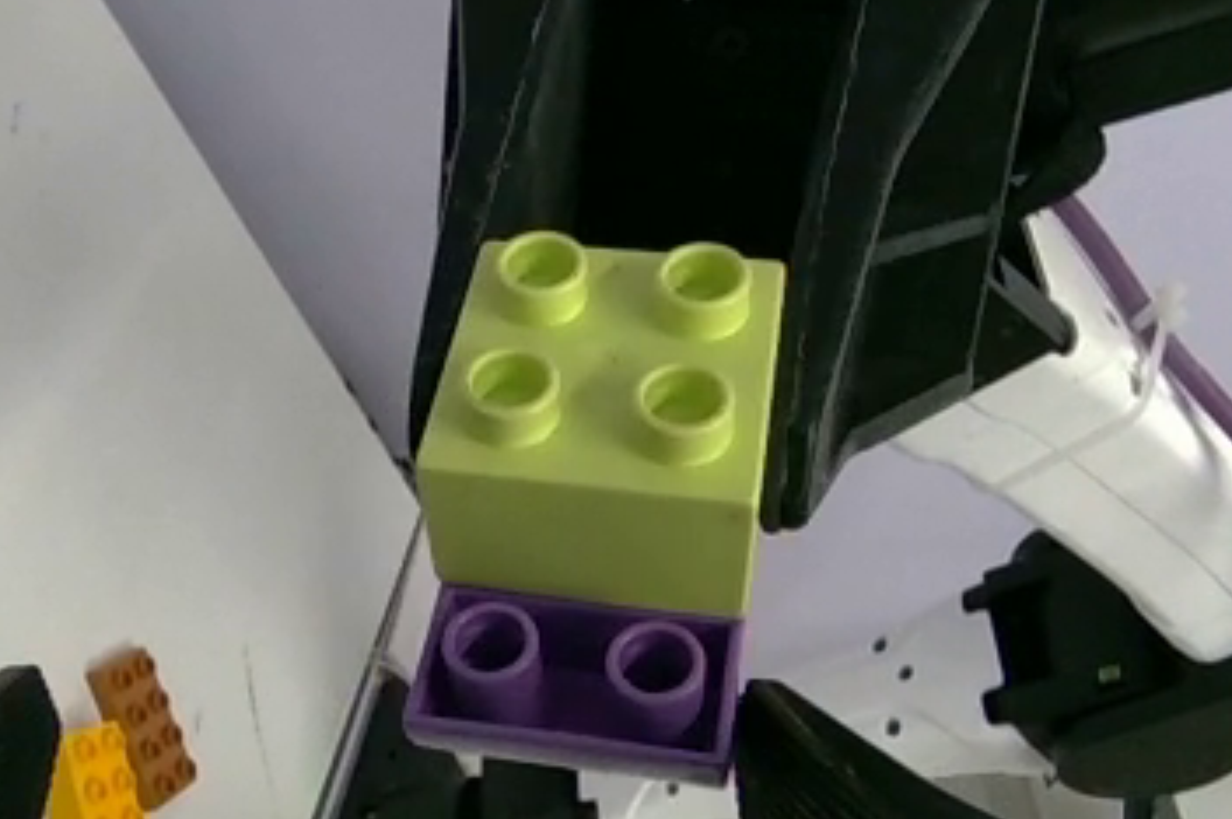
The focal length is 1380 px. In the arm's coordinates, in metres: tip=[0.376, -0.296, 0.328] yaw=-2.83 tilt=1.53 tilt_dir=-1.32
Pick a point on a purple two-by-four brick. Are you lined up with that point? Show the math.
Purple two-by-four brick: at (540, 680)
Where the gripper would land if it went straight down: (385, 696)
Error right in the image ~ -0.001 m
Error up in the image ~ -0.004 m
Image right, in the arm's axes = (cos(yaw), sin(yaw)) = (cos(-2.83), sin(-2.83)) = (-0.952, -0.307)
Image up, in the arm's axes = (-sin(yaw), cos(yaw)) = (0.307, -0.952)
Move = error right * image right + error up * image up = -0.001 * (-0.952, -0.307) + (-0.004) * (0.307, -0.952) = (0.000, 0.004) m
Goal = tip + move = (0.376, -0.296) + (0.000, 0.004) = (0.376, -0.292) m
Length of the move = sqrt(0.000**2 + 0.004**2) = 0.004 m
Lined up (within 0.02 m)? 0.004 < 0.02, so yes
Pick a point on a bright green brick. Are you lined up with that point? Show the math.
Bright green brick: at (589, 470)
Where the gripper would land if it went straight down: (385, 696)
Error right in the image ~ -0.020 m (measured in the arm's xy plane; from this camera angle, the point appears right of the landing spot)
Error up in the image ~ 0.003 m
Image right, in the arm's axes = (cos(yaw), sin(yaw)) = (cos(-2.83), sin(-2.83)) = (-0.952, -0.307)
Image up, in the arm's axes = (-sin(yaw), cos(yaw)) = (0.307, -0.952)
Move = error right * image right + error up * image up = -0.020 * (-0.952, -0.307) + 0.003 * (0.307, -0.952) = (0.020, 0.003) m
Goal = tip + move = (0.376, -0.296) + (0.020, 0.003) = (0.396, -0.293) m
Length of the move = sqrt(0.020**2 + 0.003**2) = 0.02022 m
Lined up (within 0.02 m)? 0.02022 >= 0.02, so no
